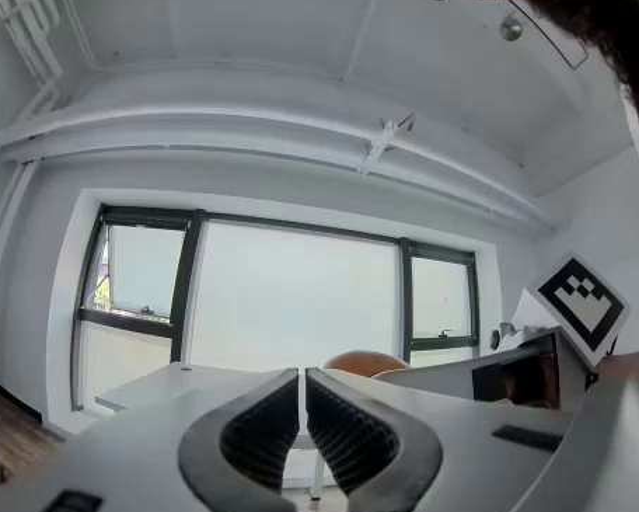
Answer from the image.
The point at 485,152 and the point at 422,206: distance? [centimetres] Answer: 139.4 centimetres.
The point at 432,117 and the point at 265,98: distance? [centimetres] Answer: 193.5 centimetres.
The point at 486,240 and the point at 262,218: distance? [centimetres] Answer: 199.0 centimetres.
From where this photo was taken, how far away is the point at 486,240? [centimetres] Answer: 170.0 centimetres.
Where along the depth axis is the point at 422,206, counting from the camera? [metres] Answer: 1.584 metres.
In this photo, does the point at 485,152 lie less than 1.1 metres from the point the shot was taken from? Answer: No.
